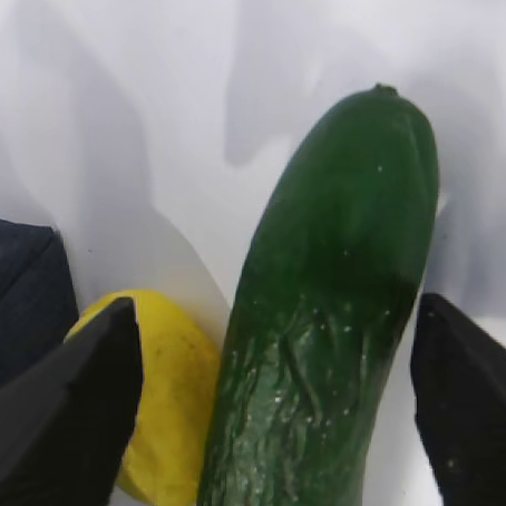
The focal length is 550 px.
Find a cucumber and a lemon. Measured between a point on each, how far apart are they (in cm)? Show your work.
Cucumber: pixel (332, 307), depth ~ 10.6 cm
Lemon: pixel (169, 407), depth ~ 15.1 cm
Gap in the image plane ~ 5.3 cm
Depth gap = 15.1 - 10.6 = 4.5 cm
Total distance = sqrt(gap in the image plane**2 + depth gap**2) = sqrt(5.3**2 + 4.5**2) = 7.0 cm
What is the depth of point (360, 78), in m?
0.133
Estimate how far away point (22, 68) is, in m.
0.232
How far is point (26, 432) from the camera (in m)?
0.071
